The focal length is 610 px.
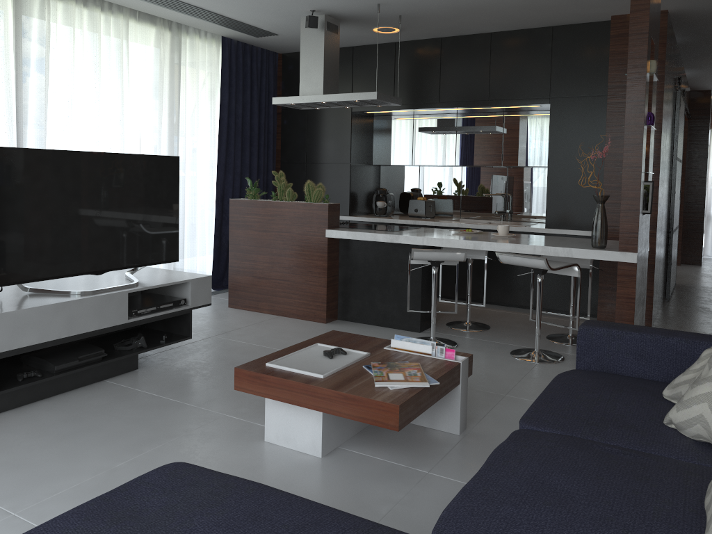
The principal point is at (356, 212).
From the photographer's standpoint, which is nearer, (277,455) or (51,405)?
(277,455)

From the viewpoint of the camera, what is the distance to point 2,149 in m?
3.06

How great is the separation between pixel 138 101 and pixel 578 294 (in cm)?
393

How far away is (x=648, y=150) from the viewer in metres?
4.10

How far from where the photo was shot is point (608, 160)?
5.10 metres

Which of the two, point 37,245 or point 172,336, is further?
point 172,336

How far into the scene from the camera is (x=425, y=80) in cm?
605

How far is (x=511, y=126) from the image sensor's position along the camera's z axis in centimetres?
612

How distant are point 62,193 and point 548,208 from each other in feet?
13.0

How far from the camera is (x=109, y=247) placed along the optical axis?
363 cm

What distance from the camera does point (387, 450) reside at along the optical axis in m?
2.67

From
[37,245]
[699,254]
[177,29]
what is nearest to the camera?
[37,245]

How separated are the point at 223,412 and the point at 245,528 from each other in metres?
1.62

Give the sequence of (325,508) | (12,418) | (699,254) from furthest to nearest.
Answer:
(699,254) → (12,418) → (325,508)

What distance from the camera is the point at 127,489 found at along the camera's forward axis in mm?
1722

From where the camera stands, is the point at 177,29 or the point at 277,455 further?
the point at 177,29

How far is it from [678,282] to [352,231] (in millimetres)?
4785

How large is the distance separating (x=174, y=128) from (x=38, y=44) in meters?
1.42

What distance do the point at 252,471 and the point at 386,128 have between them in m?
4.85

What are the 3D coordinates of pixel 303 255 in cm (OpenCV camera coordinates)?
(-43, 35, 501)

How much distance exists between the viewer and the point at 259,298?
526cm

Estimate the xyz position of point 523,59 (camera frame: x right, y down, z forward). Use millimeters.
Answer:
(1514, -1383, 5560)

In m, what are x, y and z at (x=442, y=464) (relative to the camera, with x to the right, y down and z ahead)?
(0.36, 1.05, 2.54)
